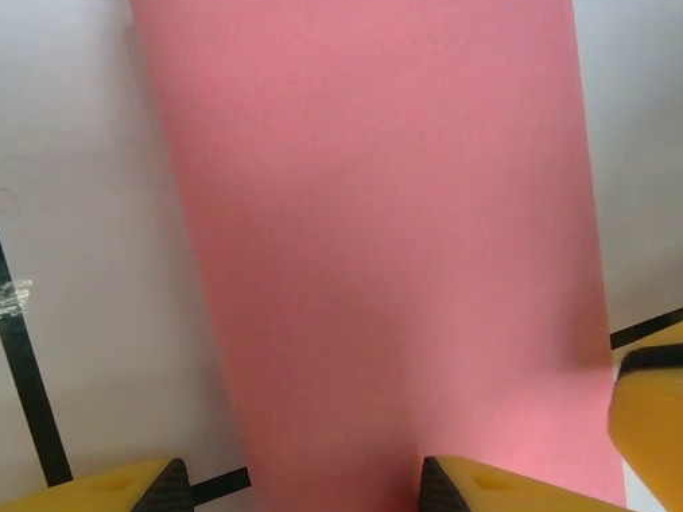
is it lined up with the pink sheet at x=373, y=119 within 2.7 cm or not
True or false?
False.
how far do I still have to push forward to be even with the pink sheet
(in cm)
2.3
